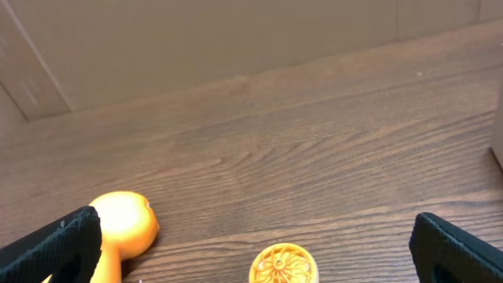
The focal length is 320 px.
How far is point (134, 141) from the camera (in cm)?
49.1
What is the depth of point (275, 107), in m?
0.484
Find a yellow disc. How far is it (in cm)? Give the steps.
Position in the image: (284, 264)
Edge pixels: (251, 264), (315, 264)
Apparent size = 315 - 251 = 64 px
Physical size ≈ 4.8 cm
Depth = focal length * physical size / apparent size = 320 * 4.8 / 64 = 24.0 cm
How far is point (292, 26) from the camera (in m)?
0.570
